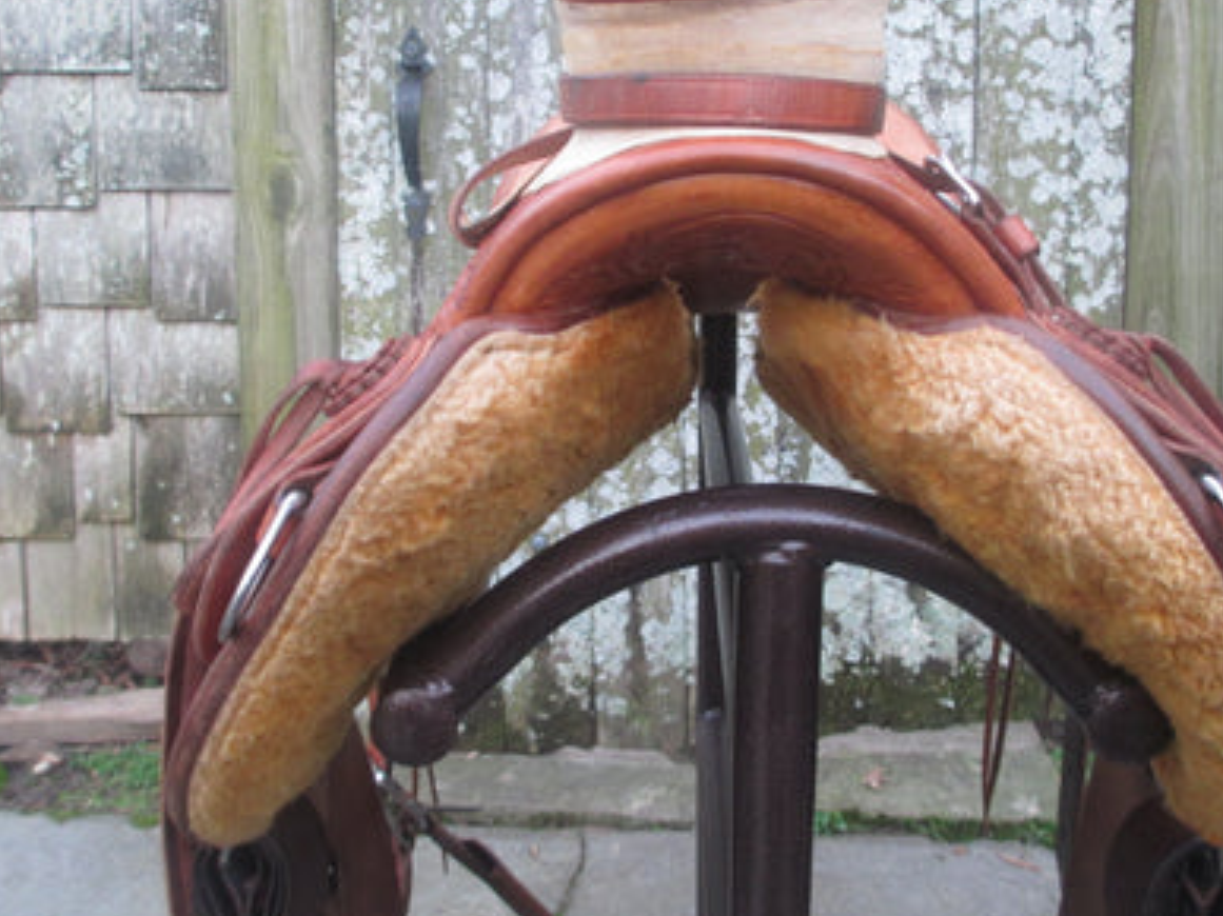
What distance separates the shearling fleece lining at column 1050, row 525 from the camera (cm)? 65.3 cm
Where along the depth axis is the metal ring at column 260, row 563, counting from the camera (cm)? 68.0 cm
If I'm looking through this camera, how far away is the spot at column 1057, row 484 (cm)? 64.6 cm
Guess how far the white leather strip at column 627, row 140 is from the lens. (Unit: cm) 70.7 cm
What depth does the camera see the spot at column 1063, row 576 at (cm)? 66.6 cm
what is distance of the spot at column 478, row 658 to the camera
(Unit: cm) 71.1 cm
